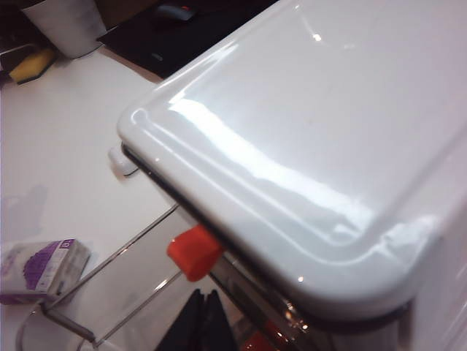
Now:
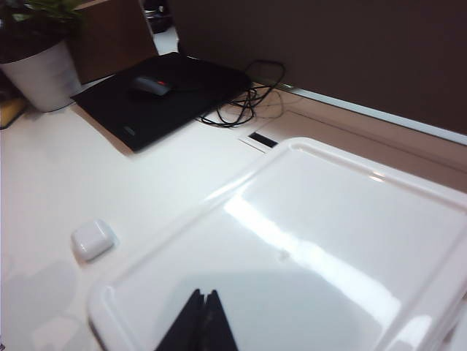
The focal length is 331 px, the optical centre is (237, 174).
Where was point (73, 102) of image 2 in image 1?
[100, 45]
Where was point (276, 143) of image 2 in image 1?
hidden
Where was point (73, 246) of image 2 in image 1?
[110, 162]
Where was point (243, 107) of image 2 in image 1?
hidden
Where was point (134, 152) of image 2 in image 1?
[163, 78]
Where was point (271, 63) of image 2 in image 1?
out of view
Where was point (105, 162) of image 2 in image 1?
[135, 91]
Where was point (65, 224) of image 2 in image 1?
[102, 148]
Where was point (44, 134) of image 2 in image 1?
[75, 77]
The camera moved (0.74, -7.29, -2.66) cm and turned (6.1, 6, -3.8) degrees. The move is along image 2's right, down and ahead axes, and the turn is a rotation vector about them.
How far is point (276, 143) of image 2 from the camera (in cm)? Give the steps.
Same point in image 1: hidden, so can't triangulate
Depth ≈ 52.0 cm
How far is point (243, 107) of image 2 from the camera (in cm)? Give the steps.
Same point in image 1: hidden, so can't triangulate
Depth ≈ 62.5 cm
